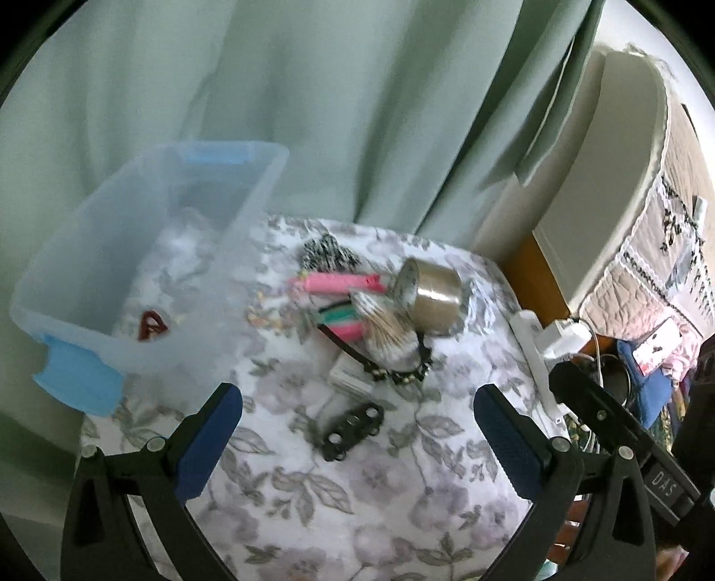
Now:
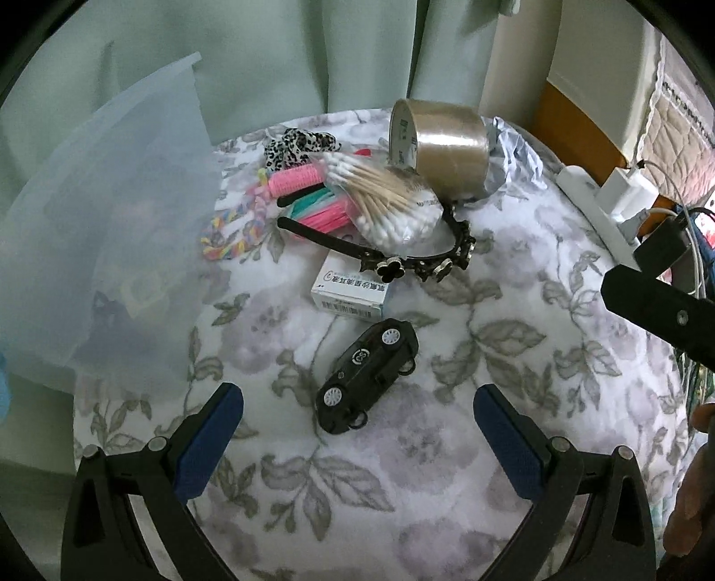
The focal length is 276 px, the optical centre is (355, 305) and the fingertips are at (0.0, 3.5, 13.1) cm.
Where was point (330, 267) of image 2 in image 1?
[342, 362]
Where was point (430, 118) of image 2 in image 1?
[427, 279]
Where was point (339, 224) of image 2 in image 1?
[355, 337]
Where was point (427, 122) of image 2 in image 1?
[425, 281]
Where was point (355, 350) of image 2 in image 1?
[349, 415]
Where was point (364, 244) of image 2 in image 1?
[367, 355]
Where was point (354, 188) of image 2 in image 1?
[371, 321]
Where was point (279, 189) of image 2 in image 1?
[312, 287]
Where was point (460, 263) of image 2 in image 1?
[419, 377]
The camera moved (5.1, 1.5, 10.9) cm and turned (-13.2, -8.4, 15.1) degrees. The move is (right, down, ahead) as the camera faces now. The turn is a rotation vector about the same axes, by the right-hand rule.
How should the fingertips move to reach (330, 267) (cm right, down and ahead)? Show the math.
Match in image 1: (342, 362)
Lens distortion: small
Corrected for the turn = (342, 362) rotated by (13.2, 8.4, -15.1) degrees = (389, 294)
Parallax in x = 389 - 330 = 59 px
Pixels from centre = 389 - 355 = 34 px
Depth = (focal length · move right - pixels from centre · move ahead) / parallax = (276 · 5.1 - 34 · 10.9) / 59 = (1407.6 - 370.6) / 59 = 1037 / 59 = 17.6 cm
Right of the camera = (x - centre x) · depth / focal length = (330 - 355) · 17.6 / 276 = -1.6 cm
Down from the camera = (y - centre y) · depth / focal length = (267 - 305) · 17.6 / 276 = -2.4 cm
From the fingertips = (right, down, depth) - fingertips = (-1.6, -2.4, 17.6) - (0.0, 3.5, 13.1) = (-1.6, -5.9, 4.5) cm
If I closed now, would that point be between the fingertips? no
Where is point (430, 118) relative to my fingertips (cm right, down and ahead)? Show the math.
Match in image 1: (427, 279)
Lens distortion: too large to triangulate
Estimated depth ≈ 14.8 cm
Right of the camera ≈ 5.0 cm
Down from the camera ≈ -12.5 cm
From the fingertips = (right, down, depth) - fingertips = (5.0, -12.5, 14.8) - (0.0, 3.5, 13.1) = (5.0, -16.0, 1.7) cm
If I closed now, would that point be between the fingertips? no
